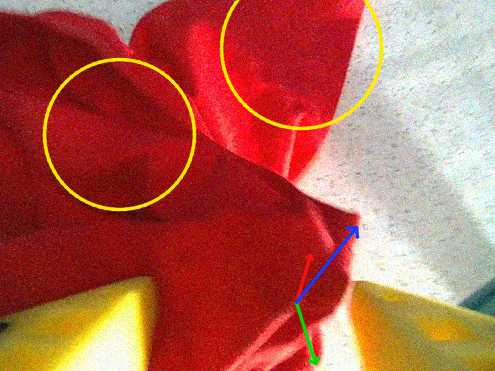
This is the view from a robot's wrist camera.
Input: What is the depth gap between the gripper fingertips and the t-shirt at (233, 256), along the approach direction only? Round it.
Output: Still 1 centimeter.
